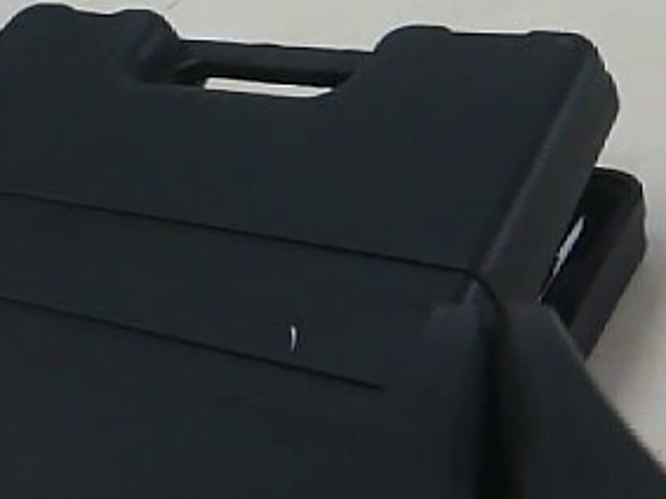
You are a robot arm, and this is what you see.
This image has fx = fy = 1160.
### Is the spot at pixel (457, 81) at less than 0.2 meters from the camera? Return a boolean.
false

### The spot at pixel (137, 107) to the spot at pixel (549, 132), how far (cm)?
16 centimeters

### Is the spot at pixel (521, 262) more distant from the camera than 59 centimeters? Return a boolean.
false

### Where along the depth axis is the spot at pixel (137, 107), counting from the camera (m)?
0.42 meters

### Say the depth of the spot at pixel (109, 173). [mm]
400 millimeters

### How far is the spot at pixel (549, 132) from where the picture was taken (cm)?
34 centimeters

